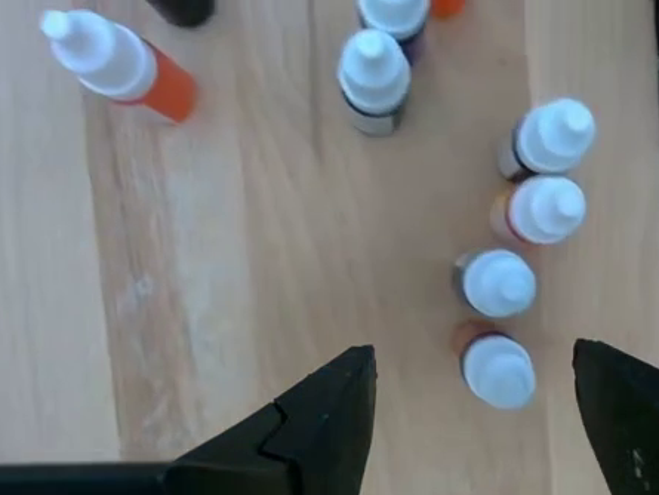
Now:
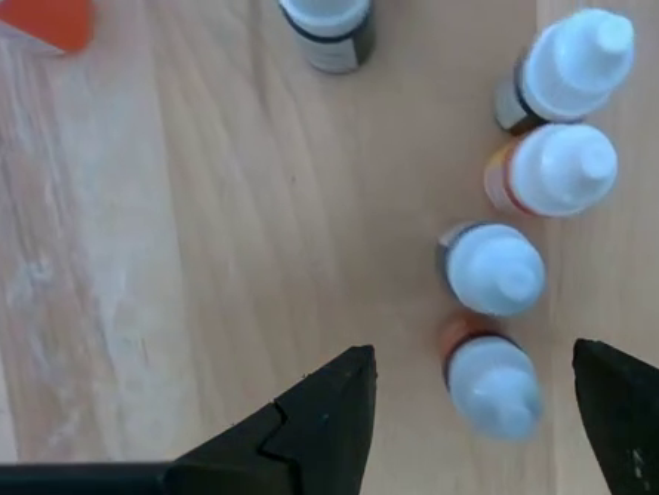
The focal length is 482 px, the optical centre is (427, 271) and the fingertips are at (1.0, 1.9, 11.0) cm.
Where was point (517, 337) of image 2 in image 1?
[516, 335]
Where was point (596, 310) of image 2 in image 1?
[581, 316]
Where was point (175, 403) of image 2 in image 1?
[242, 394]
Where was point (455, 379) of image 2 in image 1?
[469, 372]
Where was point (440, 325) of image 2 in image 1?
[455, 329]
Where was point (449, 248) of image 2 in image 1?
[464, 269]
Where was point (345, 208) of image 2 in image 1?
[380, 236]
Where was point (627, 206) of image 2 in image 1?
[602, 237]
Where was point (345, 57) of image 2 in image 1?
[385, 125]
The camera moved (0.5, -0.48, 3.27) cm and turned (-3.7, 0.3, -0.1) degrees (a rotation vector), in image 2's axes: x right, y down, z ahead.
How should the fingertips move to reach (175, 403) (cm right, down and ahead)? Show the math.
Match in image 1: (242, 394)
Lens distortion: small
Without the rotation = (242, 394) rotated by (3.7, -0.3, 0.1) degrees = (242, 361)
Shift in x = 242 − 175 = 67 px
Pixels from centre = 242 − 427 = -185 px
Depth = (focal length × move right − pixels from centre × move ahead) / shift = (482 × 0.5 − (-185) × 3.27) / 67 = (241 − (-604.95)) / 67 = 845.95 / 67 = 12.6 cm
Right of the camera = (x − centre x) × depth / focal length = (175 − 427) × 12.6 / 482 = -6.6 cm
Down from the camera = (y − centre y) × depth / focal length = (403 − 271) × 12.6 / 482 = 3.5 cm
From the fingertips = (right, down, depth) − fingertips = (-6.6, 3.5, 12.6) − (1.0, 1.9, 11.0) = (-7.6, 1.6, 1.6) cm
Between the fingers? no
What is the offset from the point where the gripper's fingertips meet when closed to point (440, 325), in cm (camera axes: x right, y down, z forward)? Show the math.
Match in image 1: (455, 329)
Lens distortion: small
Without the rotation = (455, 329) rotated by (3.7, -0.3, 0.1) degrees = (452, 298)
Shift in y = 298 − 325 = -27 px
Pixels from centre = 298 − 271 = 27 px
Depth = (focal length × move down − pixels from centre × move ahead) / shift = (482 × (-0.48) − 27 × 3.27) / (-27) = (-231.36 − 88.29) / (-27) = -319.65 / (-27) = 11.8 cm
Right of the camera = (x − centre x) × depth / focal length = (440 − 427) × 11.8 / 482 = 0.3 cm
Down from the camera = (y − centre y) × depth / focal length = (325 − 271) × 11.8 / 482 = 1.3 cm
From the fingertips = (right, down, depth) − fingertips = (0.3, 1.3, 11.8) − (1.0, 1.9, 11.0) = (-0.7, -0.6, 0.8) cm
Between the fingers? maybe
